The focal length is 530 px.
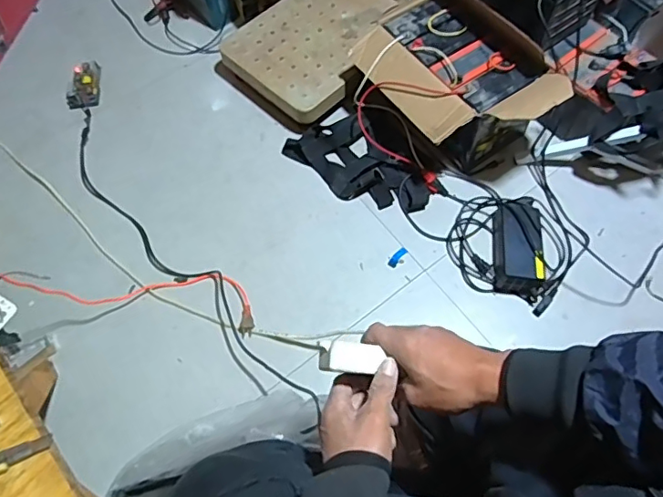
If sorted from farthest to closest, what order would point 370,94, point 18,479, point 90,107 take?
point 90,107 → point 370,94 → point 18,479

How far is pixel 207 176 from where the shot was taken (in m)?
1.164

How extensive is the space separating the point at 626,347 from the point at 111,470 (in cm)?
86.0

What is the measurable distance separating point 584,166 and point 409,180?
1.276 feet

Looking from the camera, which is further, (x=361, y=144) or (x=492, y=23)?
(x=361, y=144)

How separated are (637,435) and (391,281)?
67.1 cm

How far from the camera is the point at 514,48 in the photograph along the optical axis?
3.329ft

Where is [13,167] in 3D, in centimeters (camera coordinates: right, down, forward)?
(-70.0, -18.4, 119.7)

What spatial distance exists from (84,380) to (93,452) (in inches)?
4.91

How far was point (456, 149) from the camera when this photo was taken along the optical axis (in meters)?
1.107

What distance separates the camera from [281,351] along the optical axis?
978mm

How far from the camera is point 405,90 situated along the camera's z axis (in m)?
1.023

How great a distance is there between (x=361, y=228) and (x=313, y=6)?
0.578m

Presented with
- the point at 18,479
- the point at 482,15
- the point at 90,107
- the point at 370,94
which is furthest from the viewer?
the point at 90,107

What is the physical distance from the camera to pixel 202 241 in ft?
3.598

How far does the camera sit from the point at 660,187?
1.105 meters

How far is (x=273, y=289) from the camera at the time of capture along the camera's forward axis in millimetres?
1056

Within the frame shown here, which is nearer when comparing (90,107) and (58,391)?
(58,391)

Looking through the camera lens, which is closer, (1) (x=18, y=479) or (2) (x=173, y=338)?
(1) (x=18, y=479)

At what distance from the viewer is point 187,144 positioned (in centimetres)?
120.1

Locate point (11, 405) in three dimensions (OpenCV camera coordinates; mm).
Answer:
(-255, 123, 454)

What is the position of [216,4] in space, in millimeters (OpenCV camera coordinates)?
(-288, -615, 1290)

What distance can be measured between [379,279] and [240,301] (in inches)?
10.77
